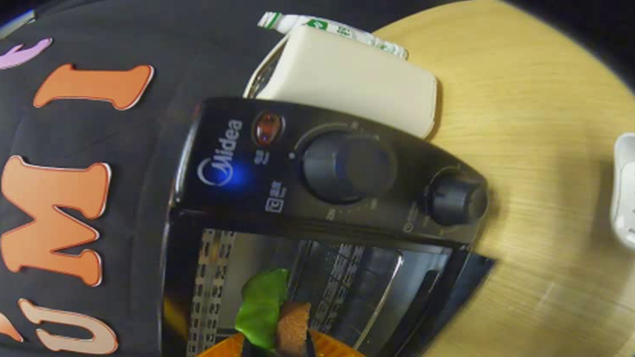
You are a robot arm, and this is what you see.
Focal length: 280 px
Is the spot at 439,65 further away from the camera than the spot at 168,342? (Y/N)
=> Y
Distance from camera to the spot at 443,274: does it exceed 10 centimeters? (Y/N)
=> Y
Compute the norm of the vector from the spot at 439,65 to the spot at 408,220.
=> Best guess: 20.6 centimeters.
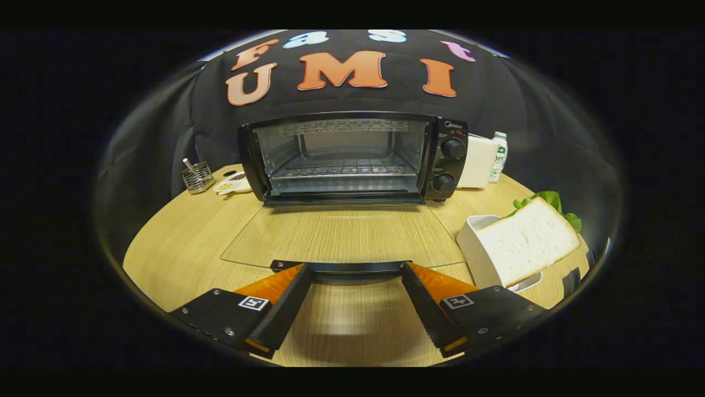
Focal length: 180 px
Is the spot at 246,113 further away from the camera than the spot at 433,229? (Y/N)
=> Y
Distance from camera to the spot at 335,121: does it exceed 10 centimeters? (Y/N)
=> Y
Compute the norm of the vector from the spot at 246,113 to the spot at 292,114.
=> Best guess: 28.4 centimeters.
